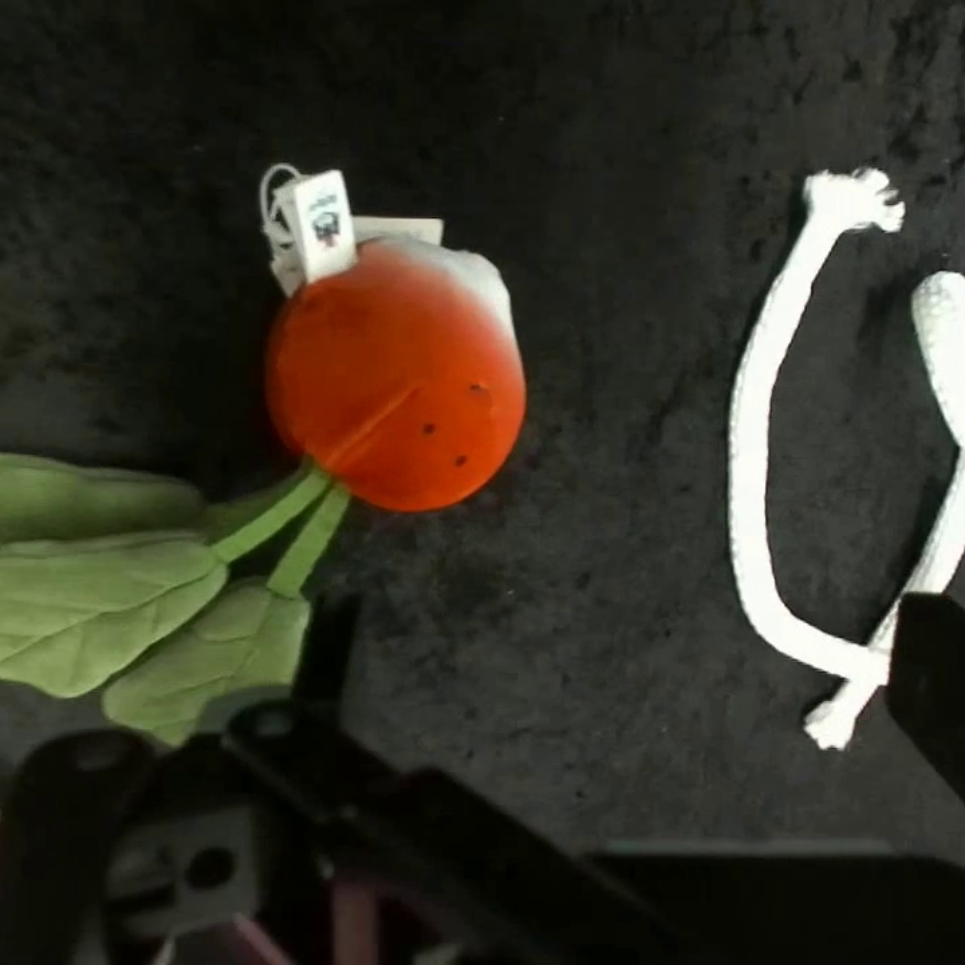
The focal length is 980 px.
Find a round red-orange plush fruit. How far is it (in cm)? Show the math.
Pixel: (392, 377)
Edges: (396, 239), (396, 509)
Size in the image = 509 - 239 = 270 px
Real size: about 7.6 cm
Distance = focal length * real size / size in the image = 980 * 7.6 / 270 = 27.6 cm
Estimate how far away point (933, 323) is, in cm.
37.6
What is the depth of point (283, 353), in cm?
27.2
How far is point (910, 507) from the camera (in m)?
0.416
